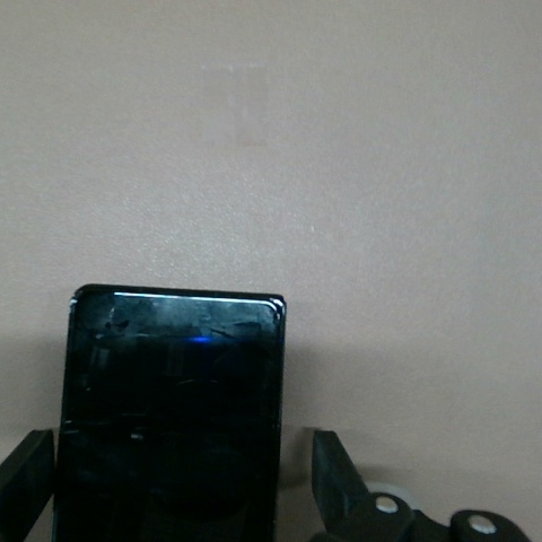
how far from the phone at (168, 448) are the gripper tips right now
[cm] 3.4 centimetres
